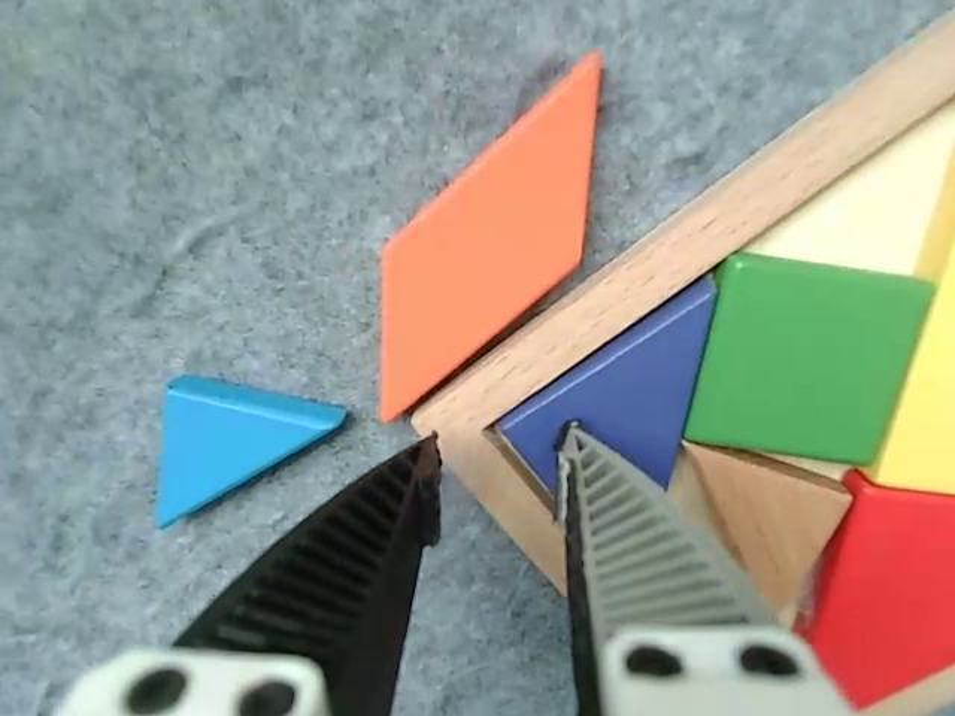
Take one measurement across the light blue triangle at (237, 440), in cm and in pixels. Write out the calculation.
Actual size ≈ 2.3 cm
Edges: (200, 376), (258, 477)
Size in the image = √((258 − 200)² + (477 − 376)²) = 116 px
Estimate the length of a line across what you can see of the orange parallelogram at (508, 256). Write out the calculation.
Actual size ≈ 2.6 cm
Edges: (445, 188), (545, 296)
Size in the image = √((545 − 445)² + (296 − 188)²) = 147 px
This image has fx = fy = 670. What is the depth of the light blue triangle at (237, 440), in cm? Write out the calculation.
Depth = focal length × actual size / size in the image = 670 × 2.3 / 116 = 13.3 cm
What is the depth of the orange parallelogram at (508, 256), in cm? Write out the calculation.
Depth = focal length × actual size / size in the image = 670 × 2.6 / 147 = 11.9 cm
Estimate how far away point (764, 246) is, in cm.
12.3
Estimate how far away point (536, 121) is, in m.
0.111
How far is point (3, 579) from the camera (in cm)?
15.9
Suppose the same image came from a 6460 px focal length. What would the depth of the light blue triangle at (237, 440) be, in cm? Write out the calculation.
Depth = focal length × actual size / size in the image = 6460 × 2.3 / 116 = 128.1 cm
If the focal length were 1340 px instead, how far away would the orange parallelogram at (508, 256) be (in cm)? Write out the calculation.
Depth = focal length × actual size / size in the image = 1340 × 2.6 / 147 = 23.7 cm
